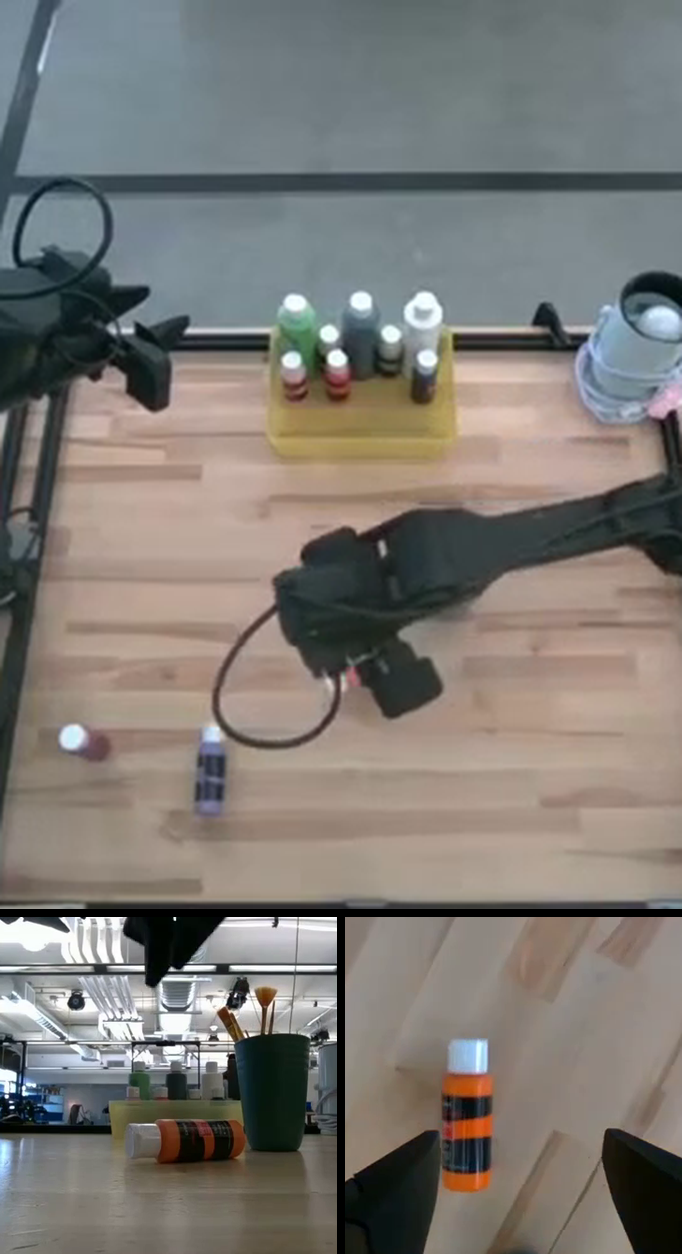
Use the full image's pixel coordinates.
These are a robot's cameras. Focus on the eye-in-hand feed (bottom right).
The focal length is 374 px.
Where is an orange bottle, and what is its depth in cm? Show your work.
Location: (465, 1118)
Edge pixels: (467, 1038), (467, 1191)
Span in pixels = 1191 - 1038 = 153 px
Actual span ≈ 9.8 cm
Depth = focal length × actual span / span in pixels = 374 × 9.8 / 153 = 24.0 cm
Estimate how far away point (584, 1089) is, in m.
0.274
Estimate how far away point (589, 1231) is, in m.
0.286
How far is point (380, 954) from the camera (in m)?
0.250
